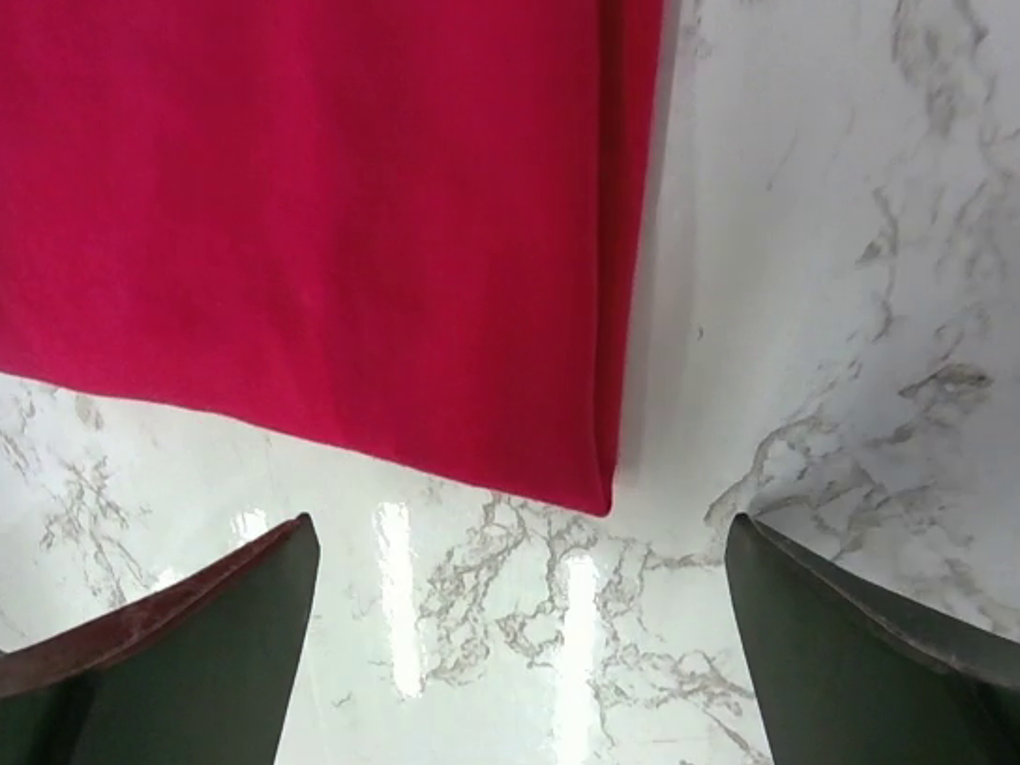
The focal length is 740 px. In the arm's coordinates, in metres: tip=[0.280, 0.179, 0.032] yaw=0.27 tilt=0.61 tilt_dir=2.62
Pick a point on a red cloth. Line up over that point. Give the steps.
Red cloth: at (334, 214)
Spot straight below the gripper: (543, 512)
Gap right in the picture: about -0.041 m
Gap up in the picture: about 0.061 m
Picture right, in the arm's axes = (cos(yaw), sin(yaw)) = (cos(0.27), sin(0.27)) = (0.964, 0.267)
Picture up, in the arm's axes = (-sin(yaw), cos(yaw)) = (-0.267, 0.964)
Move = gap right * picture right + gap up * picture up = -0.041 * (0.964, 0.267) + 0.061 * (-0.267, 0.964) = (-0.056, 0.048) m
New position = tip + move = (0.280, 0.179) + (-0.056, 0.048) = (0.224, 0.227) m
Length of the move = sqrt((-0.056)^2 + 0.048^2) = 0.074 m
Lined up before the move (within 0.02 m)? 0.074 >= 0.02, so no
